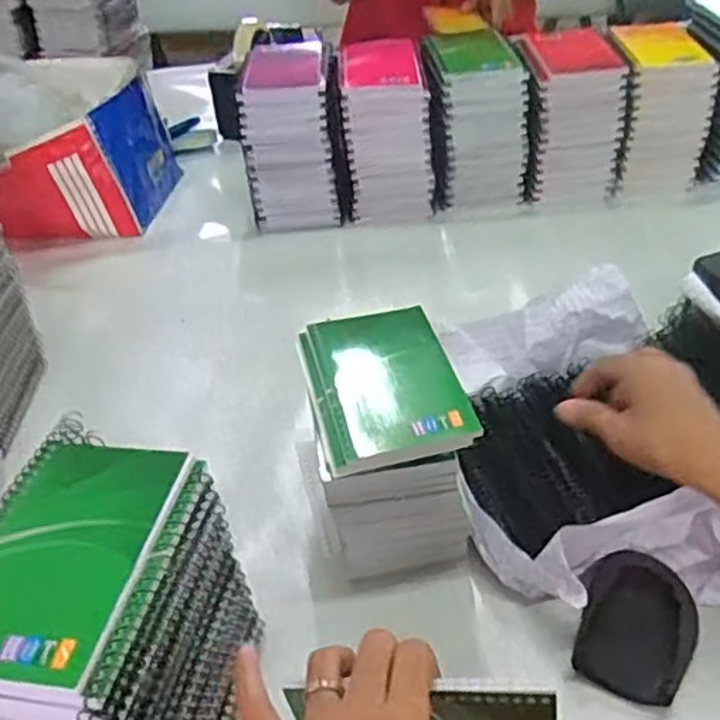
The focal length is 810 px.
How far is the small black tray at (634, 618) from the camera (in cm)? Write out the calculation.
Endpoints: (636, 551), (636, 704)
Actual size ≈ 9.5 cm
Size in pixels = 704 - 551 = 153 px
Distance from the camera = focal length × actual size / size in pixels = 810 × 9.5 / 153 = 50.3 cm
